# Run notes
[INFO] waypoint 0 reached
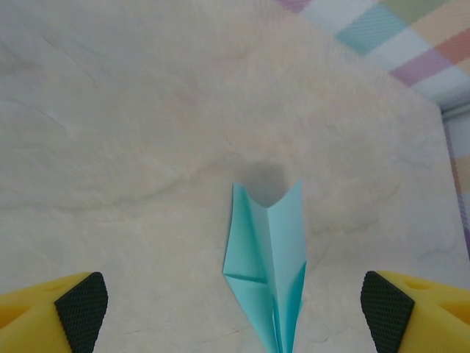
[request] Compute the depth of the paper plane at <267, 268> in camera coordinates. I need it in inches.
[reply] 11.4 in
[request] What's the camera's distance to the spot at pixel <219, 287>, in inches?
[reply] 10.9 in
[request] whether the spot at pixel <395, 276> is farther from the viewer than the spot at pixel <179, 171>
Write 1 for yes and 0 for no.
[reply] 0
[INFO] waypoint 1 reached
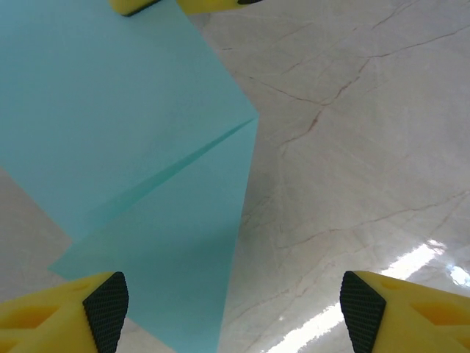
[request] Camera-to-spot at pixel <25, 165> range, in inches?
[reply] 6.2 in
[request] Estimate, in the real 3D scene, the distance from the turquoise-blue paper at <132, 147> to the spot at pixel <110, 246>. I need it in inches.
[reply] 2.1 in
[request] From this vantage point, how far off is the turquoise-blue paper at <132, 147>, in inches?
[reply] 6.1 in
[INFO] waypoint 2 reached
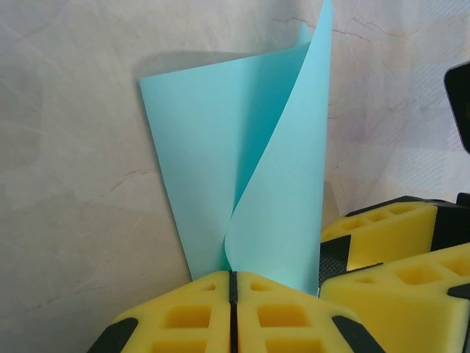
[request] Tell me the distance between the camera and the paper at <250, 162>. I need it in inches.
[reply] 3.5 in
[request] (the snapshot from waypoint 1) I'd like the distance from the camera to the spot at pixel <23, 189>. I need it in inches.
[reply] 6.2 in
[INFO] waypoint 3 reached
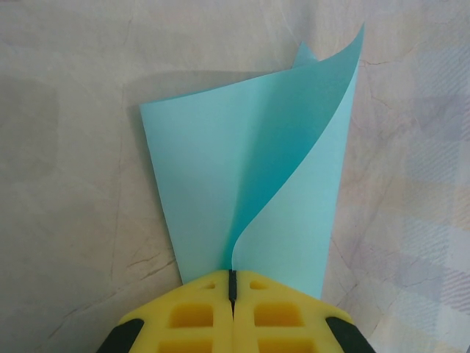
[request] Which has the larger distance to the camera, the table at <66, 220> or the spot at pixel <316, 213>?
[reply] the spot at pixel <316, 213>
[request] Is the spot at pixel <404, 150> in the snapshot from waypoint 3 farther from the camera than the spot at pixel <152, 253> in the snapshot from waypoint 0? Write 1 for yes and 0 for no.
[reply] 0
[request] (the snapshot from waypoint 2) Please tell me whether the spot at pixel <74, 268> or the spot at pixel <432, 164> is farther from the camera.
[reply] the spot at pixel <432, 164>
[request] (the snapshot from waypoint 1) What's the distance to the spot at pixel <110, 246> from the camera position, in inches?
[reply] 6.1 in
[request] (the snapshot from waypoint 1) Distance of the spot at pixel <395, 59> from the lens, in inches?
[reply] 5.9 in
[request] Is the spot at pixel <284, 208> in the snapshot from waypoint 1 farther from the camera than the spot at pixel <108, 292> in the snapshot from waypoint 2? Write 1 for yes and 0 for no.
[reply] 1
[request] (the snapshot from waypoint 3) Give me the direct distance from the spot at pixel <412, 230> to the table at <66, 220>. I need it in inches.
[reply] 9.0 in
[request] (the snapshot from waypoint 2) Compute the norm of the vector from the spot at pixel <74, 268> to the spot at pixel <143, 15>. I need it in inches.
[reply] 2.4 in
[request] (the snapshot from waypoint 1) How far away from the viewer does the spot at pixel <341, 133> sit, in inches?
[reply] 5.9 in
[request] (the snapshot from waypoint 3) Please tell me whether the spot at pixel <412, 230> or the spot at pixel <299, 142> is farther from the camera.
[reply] the spot at pixel <412, 230>
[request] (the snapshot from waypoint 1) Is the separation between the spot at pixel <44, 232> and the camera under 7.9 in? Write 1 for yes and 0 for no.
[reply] 1
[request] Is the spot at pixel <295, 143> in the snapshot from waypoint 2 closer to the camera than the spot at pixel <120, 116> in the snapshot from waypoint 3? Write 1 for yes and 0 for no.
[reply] 0
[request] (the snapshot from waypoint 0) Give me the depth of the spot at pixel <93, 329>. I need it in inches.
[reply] 3.4 in
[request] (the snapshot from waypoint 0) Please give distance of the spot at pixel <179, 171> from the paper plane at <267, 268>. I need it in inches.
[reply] 5.2 in
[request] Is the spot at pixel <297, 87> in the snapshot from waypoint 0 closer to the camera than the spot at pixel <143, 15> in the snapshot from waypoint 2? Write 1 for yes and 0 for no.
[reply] 0
